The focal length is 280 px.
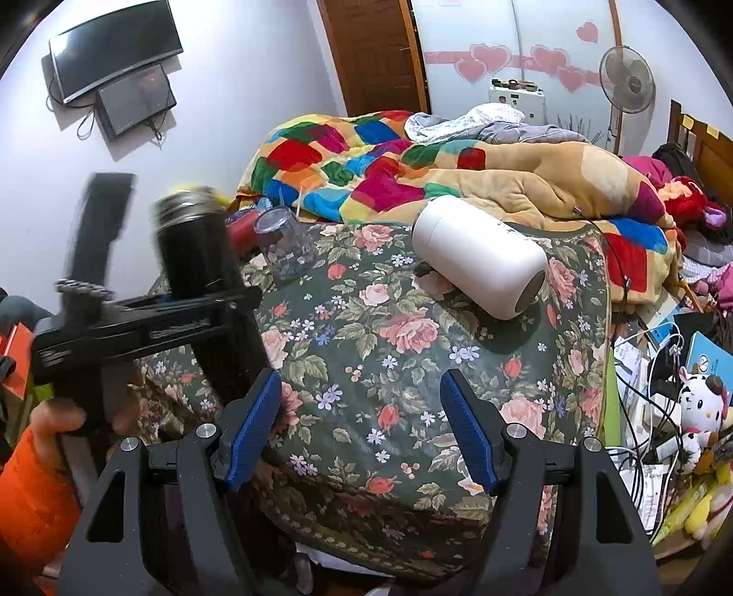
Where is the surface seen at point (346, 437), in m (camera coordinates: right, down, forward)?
(-0.010, 0.120, 0.235)

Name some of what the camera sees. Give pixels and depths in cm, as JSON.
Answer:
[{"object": "white cylindrical tumbler", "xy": [478, 270], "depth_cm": 23.8}, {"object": "black steel flask", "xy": [201, 270], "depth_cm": 16.8}]

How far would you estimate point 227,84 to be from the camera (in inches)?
49.39

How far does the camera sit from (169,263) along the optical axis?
0.530 feet

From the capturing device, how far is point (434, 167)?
2.298 feet

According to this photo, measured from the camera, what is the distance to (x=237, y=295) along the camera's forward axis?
7.17 inches

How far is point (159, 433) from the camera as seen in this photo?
0.349m

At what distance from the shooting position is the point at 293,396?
0.274m

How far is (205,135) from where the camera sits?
1257mm

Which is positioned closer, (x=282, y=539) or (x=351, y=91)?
(x=282, y=539)

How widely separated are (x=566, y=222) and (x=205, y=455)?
0.671 metres

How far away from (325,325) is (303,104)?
2443 mm

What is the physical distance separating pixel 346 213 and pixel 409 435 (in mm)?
516

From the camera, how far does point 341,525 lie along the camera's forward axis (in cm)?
29.0

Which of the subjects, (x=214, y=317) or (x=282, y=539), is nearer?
(x=214, y=317)

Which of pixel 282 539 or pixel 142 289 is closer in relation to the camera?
pixel 282 539

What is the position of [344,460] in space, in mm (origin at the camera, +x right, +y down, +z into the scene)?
(-11, 138, 221)

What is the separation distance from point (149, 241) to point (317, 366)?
1.342 m
